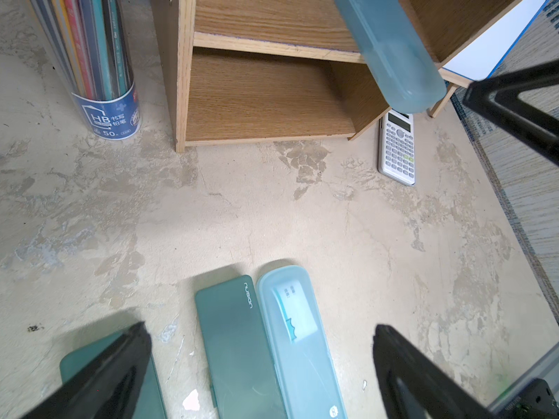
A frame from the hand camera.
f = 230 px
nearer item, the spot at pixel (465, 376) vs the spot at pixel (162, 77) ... spot at pixel (162, 77)
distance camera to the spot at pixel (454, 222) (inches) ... 19.8
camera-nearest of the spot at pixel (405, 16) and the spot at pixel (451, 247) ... spot at pixel (405, 16)
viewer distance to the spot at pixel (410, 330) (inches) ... 15.1
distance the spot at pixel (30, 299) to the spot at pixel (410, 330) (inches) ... 19.1
